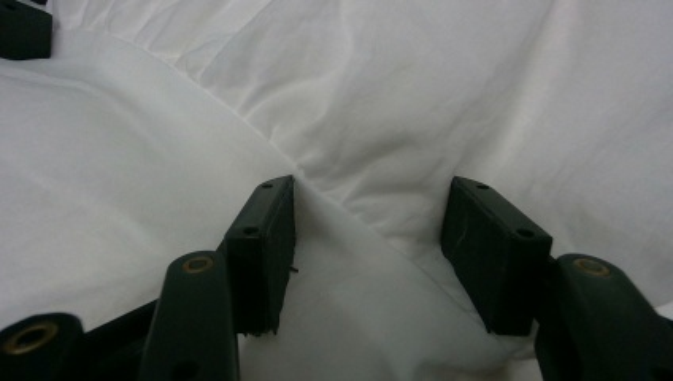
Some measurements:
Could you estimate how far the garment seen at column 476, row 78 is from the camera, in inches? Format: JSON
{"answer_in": 4.1}
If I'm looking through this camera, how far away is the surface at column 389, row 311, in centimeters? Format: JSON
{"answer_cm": 9.5}
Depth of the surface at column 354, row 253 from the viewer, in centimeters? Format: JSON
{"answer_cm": 10.6}
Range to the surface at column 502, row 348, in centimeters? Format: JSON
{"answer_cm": 8.7}
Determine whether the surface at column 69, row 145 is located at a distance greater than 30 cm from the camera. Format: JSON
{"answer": false}
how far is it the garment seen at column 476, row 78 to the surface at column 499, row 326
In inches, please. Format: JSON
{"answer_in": 2.8}
